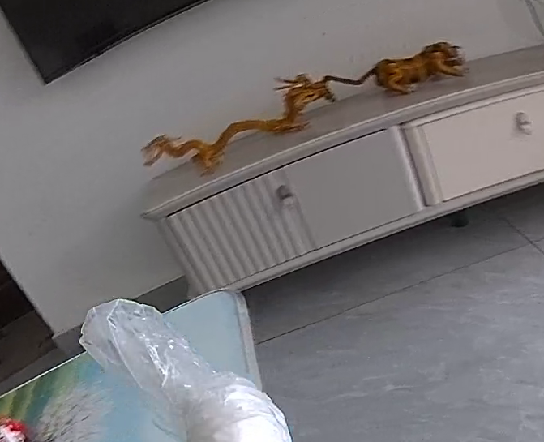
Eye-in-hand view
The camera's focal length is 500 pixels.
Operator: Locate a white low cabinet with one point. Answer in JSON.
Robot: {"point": [446, 173]}
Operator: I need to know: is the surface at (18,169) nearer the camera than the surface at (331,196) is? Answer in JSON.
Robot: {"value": false}
